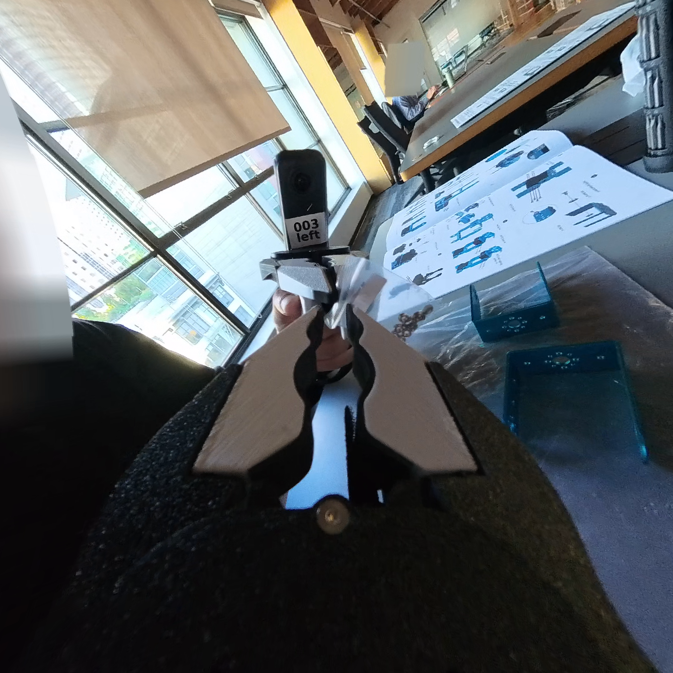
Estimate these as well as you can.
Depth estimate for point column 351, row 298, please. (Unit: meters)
It's about 0.129 meters away.
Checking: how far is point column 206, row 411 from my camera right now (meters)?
Approximately 0.077 meters.
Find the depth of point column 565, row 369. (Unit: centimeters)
Roughly 18.4 centimeters from the viewpoint.
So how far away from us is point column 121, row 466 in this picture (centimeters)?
The depth is 26.8 centimeters.
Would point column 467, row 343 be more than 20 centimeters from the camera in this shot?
yes
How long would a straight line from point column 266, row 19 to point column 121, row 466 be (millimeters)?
About 5306 millimeters.
